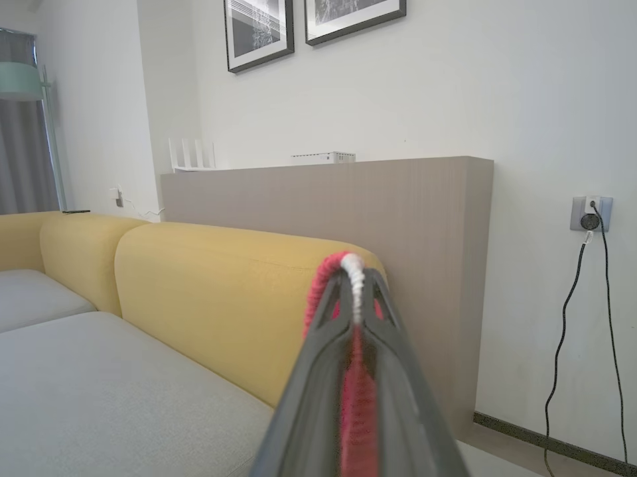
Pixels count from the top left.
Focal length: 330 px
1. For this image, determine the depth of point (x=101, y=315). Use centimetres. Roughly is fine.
about 129 centimetres
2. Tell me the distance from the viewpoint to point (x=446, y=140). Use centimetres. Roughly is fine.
about 102 centimetres
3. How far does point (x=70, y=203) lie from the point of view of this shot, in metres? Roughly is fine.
about 2.78 metres
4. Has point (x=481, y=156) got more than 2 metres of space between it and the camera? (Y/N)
N
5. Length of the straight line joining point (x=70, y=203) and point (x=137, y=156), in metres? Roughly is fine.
about 1.41 metres
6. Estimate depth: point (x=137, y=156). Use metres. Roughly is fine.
about 1.83 metres
